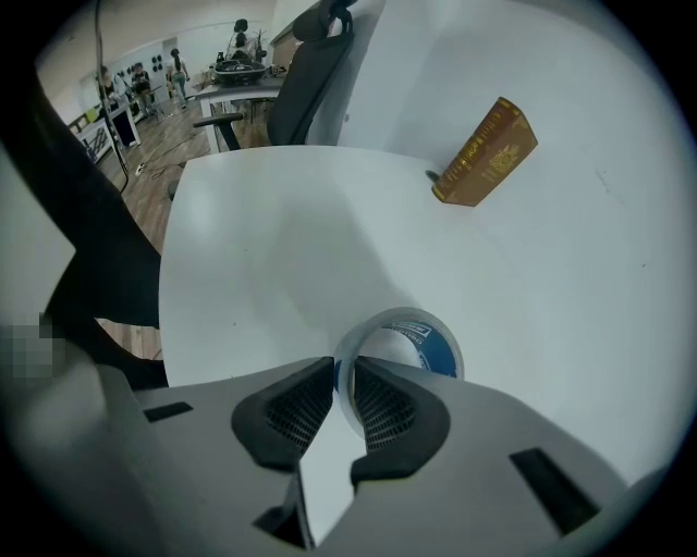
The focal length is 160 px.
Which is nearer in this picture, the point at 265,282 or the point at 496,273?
the point at 265,282

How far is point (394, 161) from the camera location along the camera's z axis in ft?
1.032

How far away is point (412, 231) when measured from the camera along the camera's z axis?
0.746 feet

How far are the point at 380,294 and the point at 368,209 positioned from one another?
123 millimetres

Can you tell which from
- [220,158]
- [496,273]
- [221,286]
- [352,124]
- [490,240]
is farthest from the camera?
[352,124]

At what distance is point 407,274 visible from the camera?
19.1 cm

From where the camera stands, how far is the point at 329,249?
175mm

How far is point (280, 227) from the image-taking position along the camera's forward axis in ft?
0.552

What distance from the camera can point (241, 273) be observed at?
0.137 meters

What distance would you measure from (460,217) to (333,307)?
322 millimetres

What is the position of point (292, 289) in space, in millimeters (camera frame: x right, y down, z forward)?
(-51, 14, 146)

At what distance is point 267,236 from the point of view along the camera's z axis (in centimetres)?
16.0

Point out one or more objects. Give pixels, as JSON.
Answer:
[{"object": "brown book", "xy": [486, 151]}]

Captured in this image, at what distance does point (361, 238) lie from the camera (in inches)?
7.64

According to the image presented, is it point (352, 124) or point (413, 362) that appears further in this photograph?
point (352, 124)

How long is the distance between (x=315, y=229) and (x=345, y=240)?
0.123 ft

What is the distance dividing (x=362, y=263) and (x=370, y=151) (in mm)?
287

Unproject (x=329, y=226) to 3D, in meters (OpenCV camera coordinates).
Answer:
(-0.021, -0.057, 0.188)
